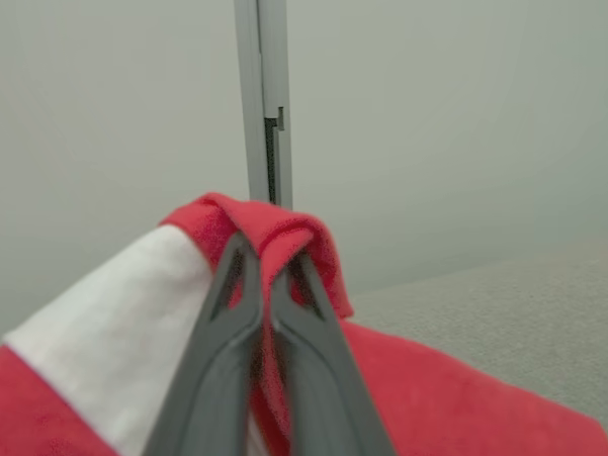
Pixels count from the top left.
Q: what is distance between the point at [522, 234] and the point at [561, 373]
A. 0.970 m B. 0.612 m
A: B. 0.612 m
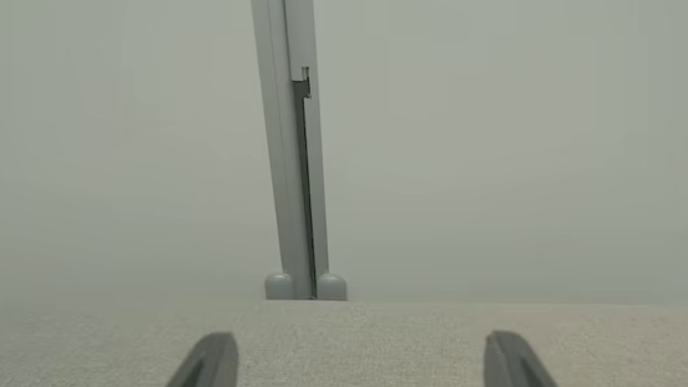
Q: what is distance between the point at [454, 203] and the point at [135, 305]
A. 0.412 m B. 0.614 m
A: A. 0.412 m
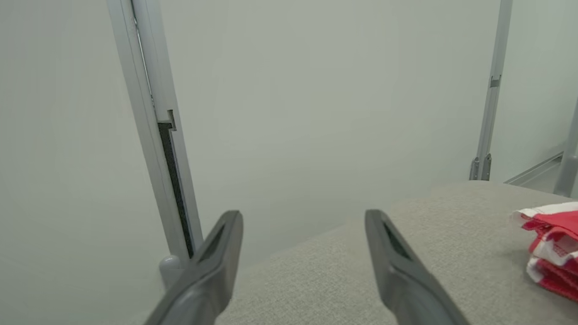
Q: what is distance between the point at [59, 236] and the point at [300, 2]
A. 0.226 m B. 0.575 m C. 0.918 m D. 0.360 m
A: B. 0.575 m
